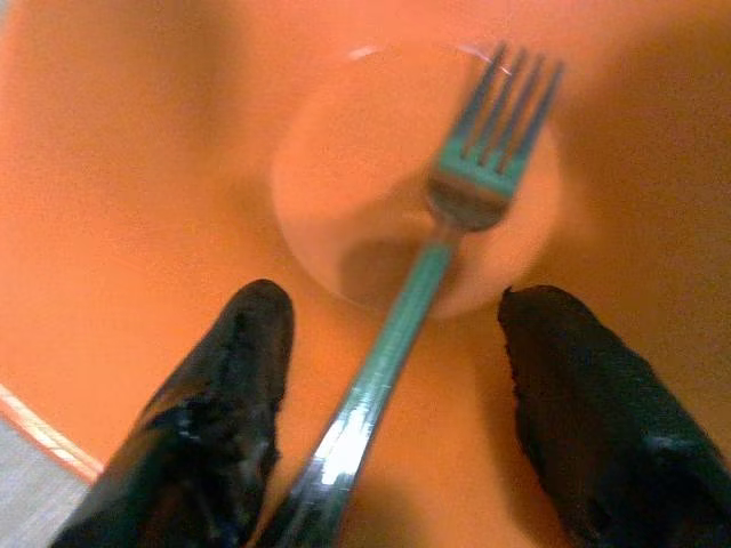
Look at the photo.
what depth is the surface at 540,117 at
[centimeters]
The depth is 12.9 cm.
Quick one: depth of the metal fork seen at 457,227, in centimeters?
Depth: 12.6 cm.
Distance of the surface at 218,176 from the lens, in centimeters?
I'd estimate 13.0 cm.
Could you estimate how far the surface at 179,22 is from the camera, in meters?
Roughly 0.119 m from the viewpoint.
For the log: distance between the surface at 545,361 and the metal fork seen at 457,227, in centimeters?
The distance is about 5.6 cm.
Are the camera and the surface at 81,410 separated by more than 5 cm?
yes
